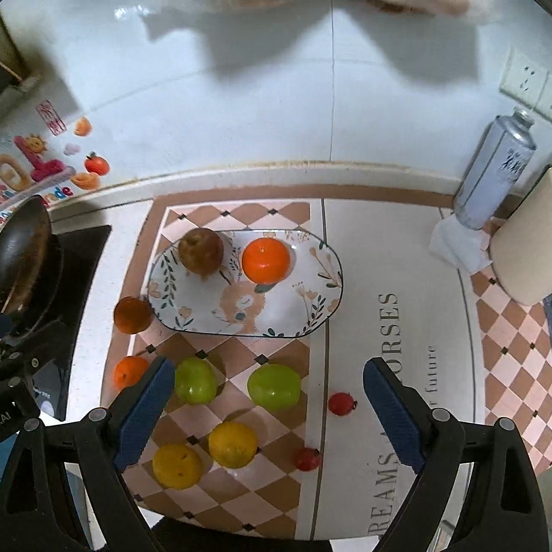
Assuming the axes x right, y down, z forward, what is the location of the brown apple in centimetres relative to the camera?
[-8.9, -5.0, 34.0]
